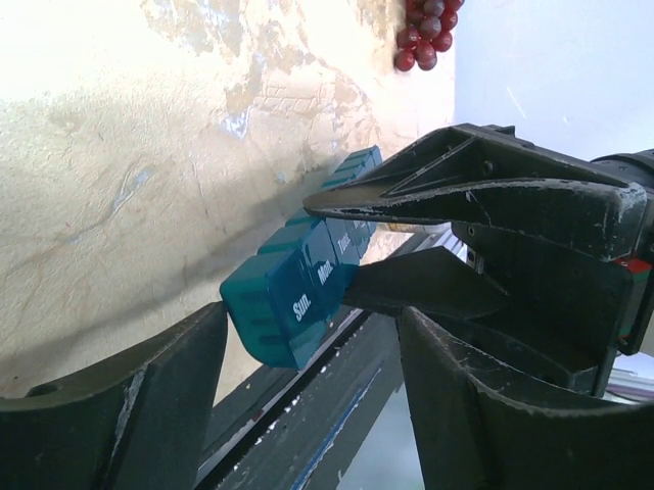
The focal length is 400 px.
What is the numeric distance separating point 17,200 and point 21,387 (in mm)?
60

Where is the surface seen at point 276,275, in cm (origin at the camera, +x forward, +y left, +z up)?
(13.5, 1.9, -0.9)

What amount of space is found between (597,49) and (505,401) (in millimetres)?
734

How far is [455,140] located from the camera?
0.601ft

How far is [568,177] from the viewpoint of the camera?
13.0 centimetres

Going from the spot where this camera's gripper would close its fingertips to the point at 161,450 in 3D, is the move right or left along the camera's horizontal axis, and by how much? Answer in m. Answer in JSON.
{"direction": "left", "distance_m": 0.031}

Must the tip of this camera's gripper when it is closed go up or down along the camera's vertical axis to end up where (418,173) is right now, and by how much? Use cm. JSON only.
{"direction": "up", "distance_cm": 5.6}

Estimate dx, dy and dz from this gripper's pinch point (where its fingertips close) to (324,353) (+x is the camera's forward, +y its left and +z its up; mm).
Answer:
(176, -1, -61)

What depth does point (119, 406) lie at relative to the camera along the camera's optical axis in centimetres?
7.2

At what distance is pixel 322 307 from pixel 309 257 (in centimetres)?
2.2

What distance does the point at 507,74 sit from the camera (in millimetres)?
663

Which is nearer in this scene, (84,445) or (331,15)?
(84,445)

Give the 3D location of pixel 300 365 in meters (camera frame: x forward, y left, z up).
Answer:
(0.144, 0.012, -0.043)

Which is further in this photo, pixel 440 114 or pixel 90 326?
pixel 440 114

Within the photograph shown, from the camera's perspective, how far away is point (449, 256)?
21.2cm

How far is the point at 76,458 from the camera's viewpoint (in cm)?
6.0

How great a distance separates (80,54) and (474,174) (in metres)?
0.156

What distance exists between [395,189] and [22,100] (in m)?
0.132

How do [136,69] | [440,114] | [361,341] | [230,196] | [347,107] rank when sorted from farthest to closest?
[440,114] → [361,341] → [347,107] → [230,196] → [136,69]

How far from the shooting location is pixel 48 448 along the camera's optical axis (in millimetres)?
54

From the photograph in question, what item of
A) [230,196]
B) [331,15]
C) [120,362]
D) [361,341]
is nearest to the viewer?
[120,362]

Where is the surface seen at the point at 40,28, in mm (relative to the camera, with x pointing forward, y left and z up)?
(124, 92, 69)

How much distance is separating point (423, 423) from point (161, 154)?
0.143 metres

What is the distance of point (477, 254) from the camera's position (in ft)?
0.691

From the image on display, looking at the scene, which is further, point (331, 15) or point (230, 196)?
point (331, 15)

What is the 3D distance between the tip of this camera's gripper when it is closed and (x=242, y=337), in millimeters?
26

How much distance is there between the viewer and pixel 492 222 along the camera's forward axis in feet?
0.474
